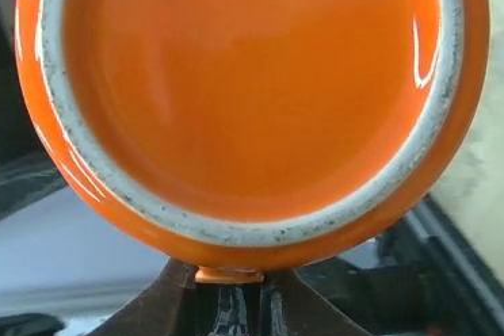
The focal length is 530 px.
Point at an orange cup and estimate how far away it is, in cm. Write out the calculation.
Location: (254, 31)
Opposite edges: (18, 63), (485, 63)
Span in pixels = 485 - 18 = 467 px
Actual span ~ 8.5 cm
Depth = focal length * actual span / span in pixels = 530 * 8.5 / 467 = 9.6 cm
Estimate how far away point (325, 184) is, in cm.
10.1
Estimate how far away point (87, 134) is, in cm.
9.7
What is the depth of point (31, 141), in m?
0.255
